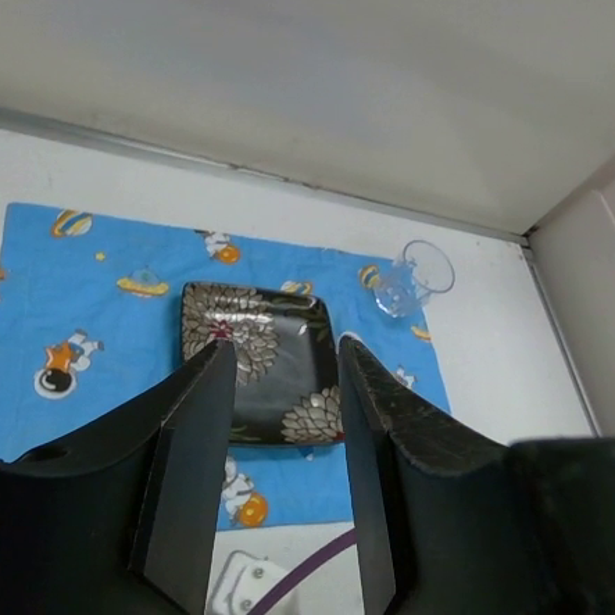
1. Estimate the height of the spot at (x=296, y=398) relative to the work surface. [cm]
About 1.6 centimetres.
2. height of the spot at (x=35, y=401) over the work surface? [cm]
About 0.0 centimetres.
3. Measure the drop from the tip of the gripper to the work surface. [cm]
About 42.3 centimetres.
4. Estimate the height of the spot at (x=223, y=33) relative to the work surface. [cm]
About 18.7 centimetres.
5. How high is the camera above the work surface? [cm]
About 54.5 centimetres.
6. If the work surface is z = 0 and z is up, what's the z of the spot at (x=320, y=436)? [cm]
About 1.9 centimetres.
